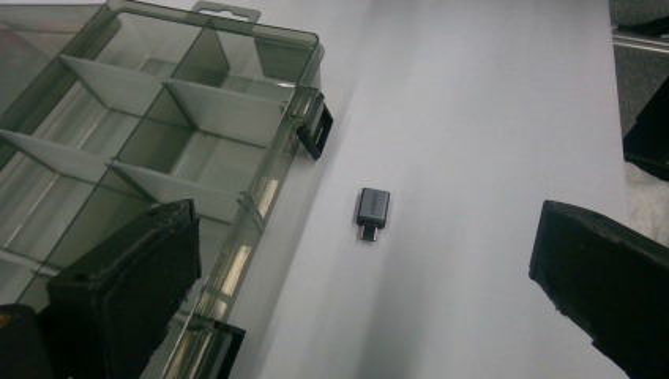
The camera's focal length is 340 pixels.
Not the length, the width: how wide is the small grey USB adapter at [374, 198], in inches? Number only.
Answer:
0.6
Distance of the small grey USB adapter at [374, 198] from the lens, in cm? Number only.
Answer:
17.4
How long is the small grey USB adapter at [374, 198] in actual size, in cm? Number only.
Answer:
2.6
